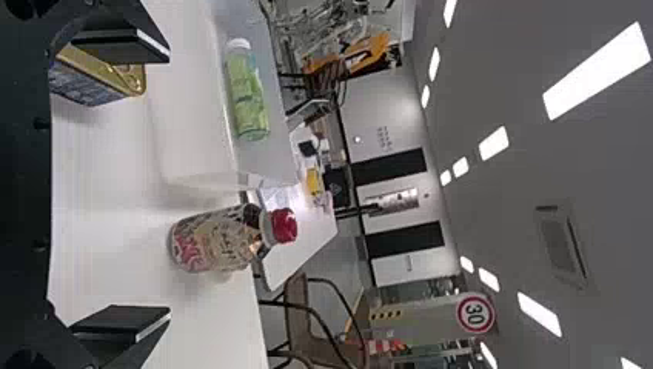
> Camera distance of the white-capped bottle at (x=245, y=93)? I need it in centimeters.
It's 57.9 cm away.
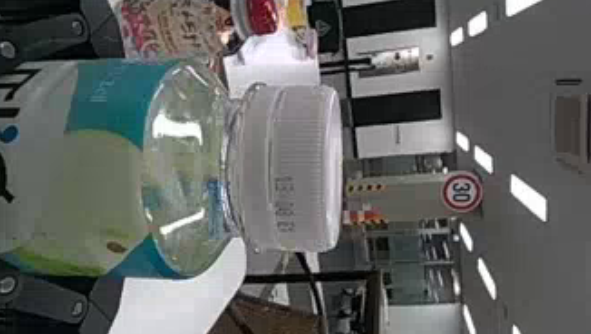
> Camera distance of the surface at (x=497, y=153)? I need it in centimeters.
It's 555.4 cm away.
